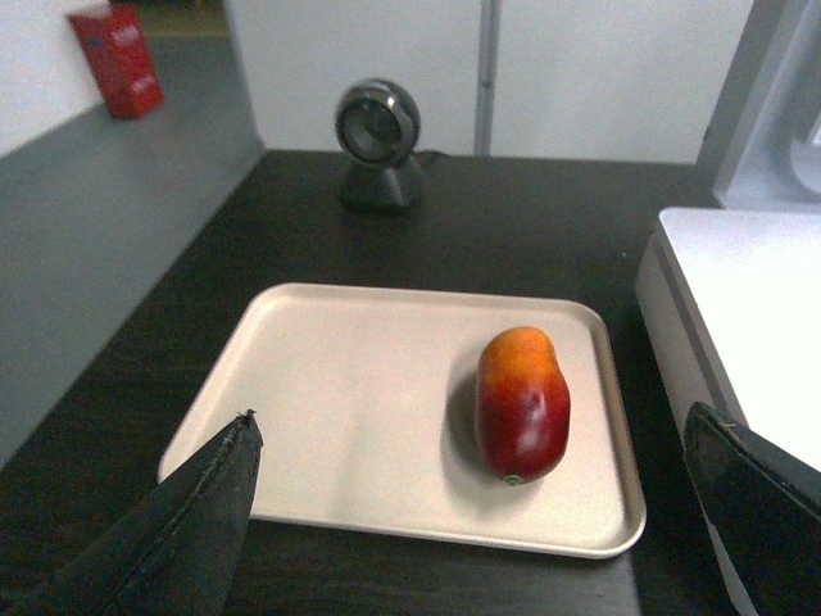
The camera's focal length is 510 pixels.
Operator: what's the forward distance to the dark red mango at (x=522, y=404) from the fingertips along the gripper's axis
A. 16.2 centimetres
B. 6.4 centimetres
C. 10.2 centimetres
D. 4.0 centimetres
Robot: A
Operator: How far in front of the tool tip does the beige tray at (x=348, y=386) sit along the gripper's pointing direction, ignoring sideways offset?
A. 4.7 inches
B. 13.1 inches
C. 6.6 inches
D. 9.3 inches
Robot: D
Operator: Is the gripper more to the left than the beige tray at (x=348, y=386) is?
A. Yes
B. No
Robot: B
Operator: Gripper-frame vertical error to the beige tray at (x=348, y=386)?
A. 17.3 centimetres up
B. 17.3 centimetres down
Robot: B
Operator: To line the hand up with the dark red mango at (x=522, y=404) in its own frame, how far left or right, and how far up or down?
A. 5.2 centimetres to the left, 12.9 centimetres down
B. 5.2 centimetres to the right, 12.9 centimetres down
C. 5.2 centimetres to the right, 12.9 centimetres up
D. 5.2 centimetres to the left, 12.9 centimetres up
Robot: B
